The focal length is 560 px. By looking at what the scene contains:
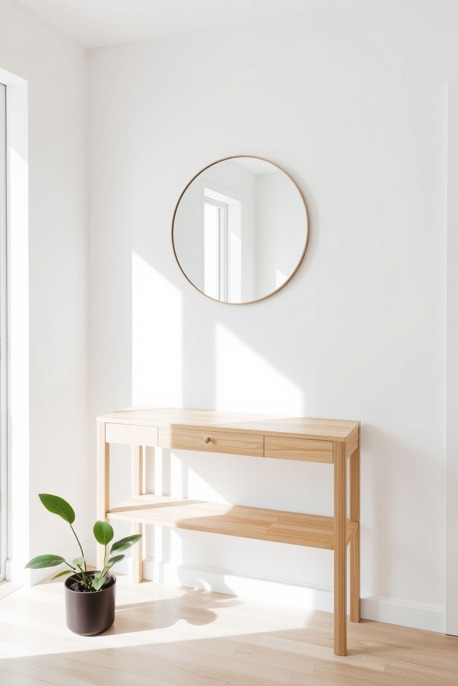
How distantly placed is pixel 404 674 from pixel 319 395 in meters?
1.08

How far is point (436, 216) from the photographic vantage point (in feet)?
7.41

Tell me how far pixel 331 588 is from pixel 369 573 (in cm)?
18

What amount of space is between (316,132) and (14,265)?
4.83ft

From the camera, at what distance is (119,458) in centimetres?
285

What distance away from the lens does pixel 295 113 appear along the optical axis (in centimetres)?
246

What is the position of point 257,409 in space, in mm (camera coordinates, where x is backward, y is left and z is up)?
(-2570, -132, -305)

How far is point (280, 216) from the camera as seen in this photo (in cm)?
250

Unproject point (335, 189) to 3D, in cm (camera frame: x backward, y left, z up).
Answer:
(-241, -46, 66)

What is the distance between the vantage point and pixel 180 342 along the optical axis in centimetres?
271

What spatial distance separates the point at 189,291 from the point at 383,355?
948 mm

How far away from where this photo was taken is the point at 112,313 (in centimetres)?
287

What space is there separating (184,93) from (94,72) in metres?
0.56

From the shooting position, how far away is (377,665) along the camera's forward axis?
2.04 m

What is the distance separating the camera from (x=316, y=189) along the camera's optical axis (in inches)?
96.1

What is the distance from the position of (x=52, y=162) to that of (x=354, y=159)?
55.3 inches

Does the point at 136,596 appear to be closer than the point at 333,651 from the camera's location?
No

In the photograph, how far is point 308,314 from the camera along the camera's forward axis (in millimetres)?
2477

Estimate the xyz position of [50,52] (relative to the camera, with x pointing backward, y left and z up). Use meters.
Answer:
(-2.64, 0.84, 1.36)

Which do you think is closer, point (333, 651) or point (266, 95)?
point (333, 651)

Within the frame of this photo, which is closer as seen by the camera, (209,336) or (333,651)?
(333,651)
